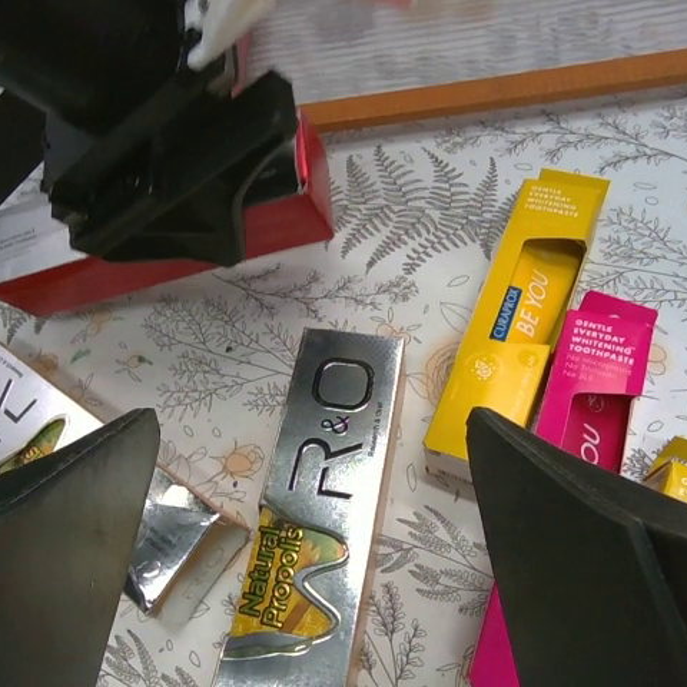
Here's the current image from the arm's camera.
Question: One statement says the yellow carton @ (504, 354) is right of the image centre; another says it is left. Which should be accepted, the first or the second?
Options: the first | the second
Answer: the first

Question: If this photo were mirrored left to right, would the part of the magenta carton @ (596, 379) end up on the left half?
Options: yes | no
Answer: yes

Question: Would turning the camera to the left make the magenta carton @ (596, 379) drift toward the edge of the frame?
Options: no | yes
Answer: yes

